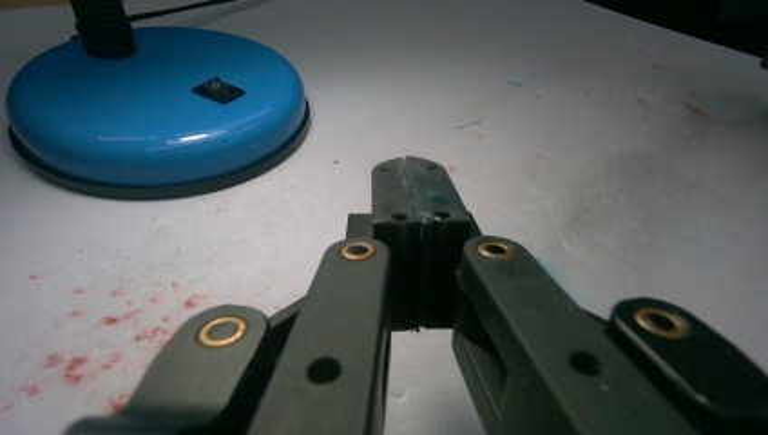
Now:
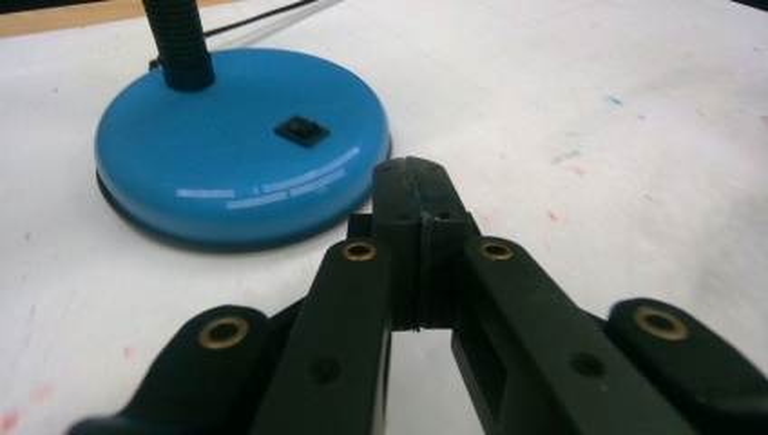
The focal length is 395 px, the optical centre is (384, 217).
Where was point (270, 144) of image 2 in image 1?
[188, 101]
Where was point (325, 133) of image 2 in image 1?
[240, 93]
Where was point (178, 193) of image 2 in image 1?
[92, 137]
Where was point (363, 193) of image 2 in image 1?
[278, 146]
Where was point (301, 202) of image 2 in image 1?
[214, 148]
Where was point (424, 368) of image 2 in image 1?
hidden
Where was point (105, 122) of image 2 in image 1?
[18, 79]
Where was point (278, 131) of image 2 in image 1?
[195, 91]
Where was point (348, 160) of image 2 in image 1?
[263, 116]
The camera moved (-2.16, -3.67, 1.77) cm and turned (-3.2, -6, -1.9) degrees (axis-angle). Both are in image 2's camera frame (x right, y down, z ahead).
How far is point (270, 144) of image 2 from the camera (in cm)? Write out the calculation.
Match in image 1: (188, 101)
Lens distortion: small
With the camera's turn undone = (188, 101) rotated by (3.2, 6, 1.9) degrees = (238, 77)
Shift in y = 77 − 144 = -67 px
Pixels from centre = 77 − 217 = -140 px
Depth = (focal length × move down − pixels from centre × move ahead) ÷ shift = (395 × (-3.67) − (-140) × 1.77) ÷ (-67) = (-1449.65 − (-247.8)) ÷ (-67) = -1201.85 ÷ (-67) = 17.9 cm
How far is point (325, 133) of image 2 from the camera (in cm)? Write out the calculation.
Match in image 1: (240, 93)
Lens distortion: small
With the camera's turn undone = (240, 93) rotated by (3.2, 6, 1.9) degrees = (287, 69)
Shift in y = 69 − 133 = -64 px
Pixels from centre = 69 − 217 = -148 px
Depth = (focal length × move down − pixels from centre × move ahead) ÷ shift = (395 × (-3.67) − (-148) × 1.77) ÷ (-64) = (-1449.65 − (-261.96)) ÷ (-64) = -1187.69 ÷ (-64) = 18.6 cm
